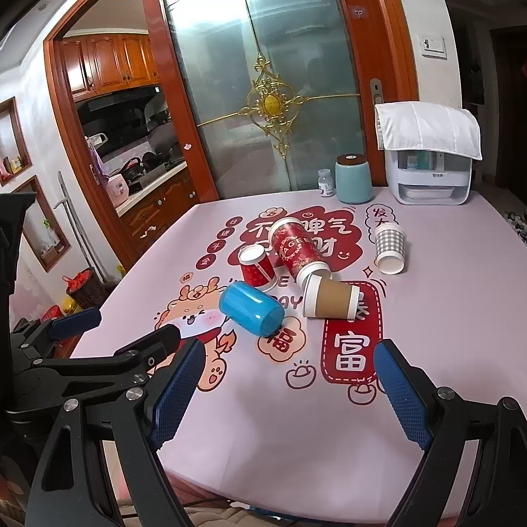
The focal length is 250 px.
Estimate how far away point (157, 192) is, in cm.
163.6
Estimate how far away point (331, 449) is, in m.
0.26
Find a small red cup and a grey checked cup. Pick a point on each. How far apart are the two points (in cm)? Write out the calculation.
Small red cup: pixel (255, 264), depth ~ 46.3 cm
Grey checked cup: pixel (390, 247), depth ~ 43.9 cm
Gap across the image ~ 25.5 cm
Depth gap = 46.3 - 43.9 = 2.4 cm
Distance = sqrt(gap across the image**2 + depth gap**2) = sqrt(25.5**2 + 2.4**2) = 25.6 cm
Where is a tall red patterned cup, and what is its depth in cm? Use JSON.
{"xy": [298, 250], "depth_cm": 46.1}
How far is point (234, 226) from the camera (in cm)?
74.7
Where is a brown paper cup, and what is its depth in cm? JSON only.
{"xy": [331, 301], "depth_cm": 37.9}
